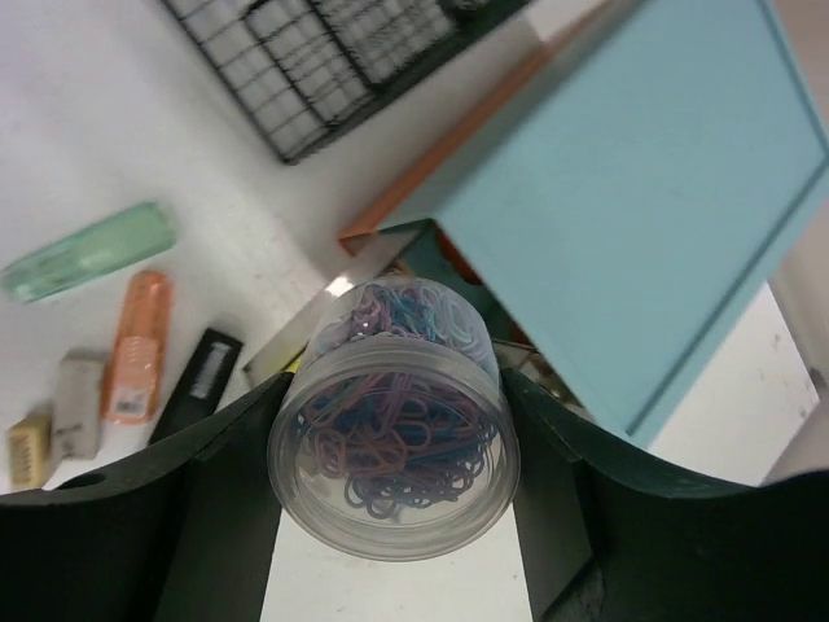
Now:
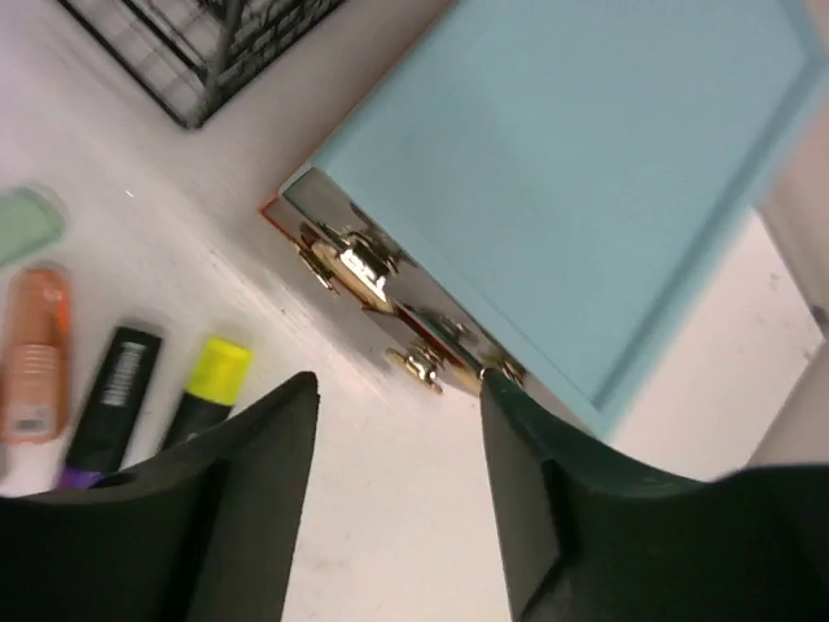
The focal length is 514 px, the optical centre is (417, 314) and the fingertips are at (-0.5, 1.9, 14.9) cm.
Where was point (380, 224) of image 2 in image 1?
[473, 267]
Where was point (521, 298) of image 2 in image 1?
[574, 337]
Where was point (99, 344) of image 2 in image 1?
[190, 342]
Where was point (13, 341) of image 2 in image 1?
[123, 333]
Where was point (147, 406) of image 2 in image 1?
[224, 400]
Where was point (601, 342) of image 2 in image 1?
[636, 381]
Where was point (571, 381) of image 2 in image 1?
[610, 410]
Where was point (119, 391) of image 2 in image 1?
[203, 385]
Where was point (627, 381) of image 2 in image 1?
[655, 415]
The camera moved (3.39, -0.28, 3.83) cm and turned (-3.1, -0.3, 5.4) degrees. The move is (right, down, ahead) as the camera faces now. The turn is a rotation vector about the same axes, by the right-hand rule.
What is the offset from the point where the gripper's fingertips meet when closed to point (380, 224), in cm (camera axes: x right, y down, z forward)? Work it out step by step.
Match in image 1: (473, 267)
Lens distortion: small
Corrected for the turn = (473, 267) rotated by (3.1, 0.3, -5.4) degrees = (470, 234)
Shift in x = 470 - 380 = 90 px
Pixels from centre = 470 - 417 = 53 px
Depth = (focal length · move right - pixels from centre · move ahead) / shift = (514 · 3.39 - 53 · 3.83) / 90 = (1742.46 - 202.99) / 90 = 1539.47 / 90 = 17.1 cm
Right of the camera = (x - centre x) · depth / focal length = (380 - 417) · 17.1 / 514 = -1.2 cm
Down from the camera = (y - centre y) · depth / focal length = (224 - 314) · 17.1 / 514 = -3.0 cm
Offset = (right, down, depth) - fingertips = (-1.2, -3.0, 17.1) - (-0.5, 1.9, 14.9) = (-0.7, -4.9, 2.2) cm
Would closing now pinch that exact spot? no
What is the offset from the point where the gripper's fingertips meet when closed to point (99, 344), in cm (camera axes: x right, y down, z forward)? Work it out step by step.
Match in image 1: (190, 342)
Lens distortion: small
Corrected for the turn = (190, 342) rotated by (3.1, 0.3, -5.4) degrees = (196, 335)
Shift in x = 196 - 99 = 97 px
Pixels from centre = 196 - 417 = -221 px
Depth = (focal length · move right - pixels from centre · move ahead) / shift = (514 · 3.39 - (-221) · 3.83) / 97 = (1742.46 - (-846.43)) / 97 = 2588.89 / 97 = 26.7 cm
Right of the camera ≈ -16.7 cm
Down from the camera ≈ 1.6 cm
Offset = (right, down, depth) - fingertips = (-16.7, 1.6, 26.7) - (-0.5, 1.9, 14.9) = (-16.2, -0.3, 11.8) cm
Would closing now pinch that exact spot? no
